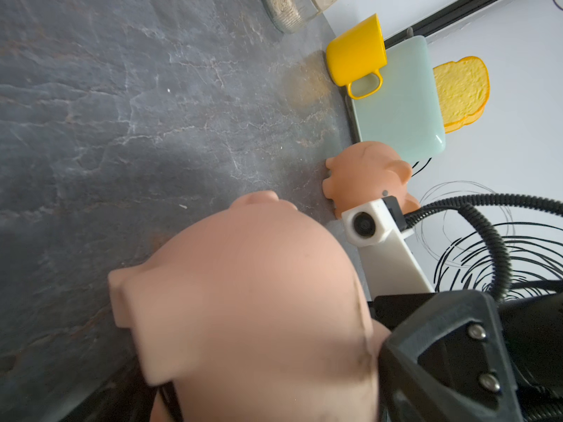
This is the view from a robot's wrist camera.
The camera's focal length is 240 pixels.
how far do the fingers have to go forward to get to the peach-tan piggy bank at pixel (x=371, y=174)
(Unit: centimeters) Just the number. -> 22.5
By how much, and which way, is the peach-tan piggy bank at pixel (x=371, y=174) off to the side of the gripper? (Unit: centimeters) Just the number. Positive means right. -> +13.2
